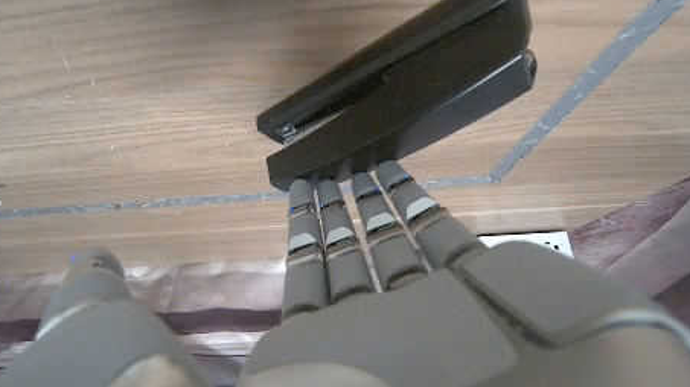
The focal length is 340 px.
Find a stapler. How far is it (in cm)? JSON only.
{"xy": [399, 79], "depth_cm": 15.7}
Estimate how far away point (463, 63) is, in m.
0.140
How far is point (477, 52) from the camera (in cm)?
13.7
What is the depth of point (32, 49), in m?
0.161
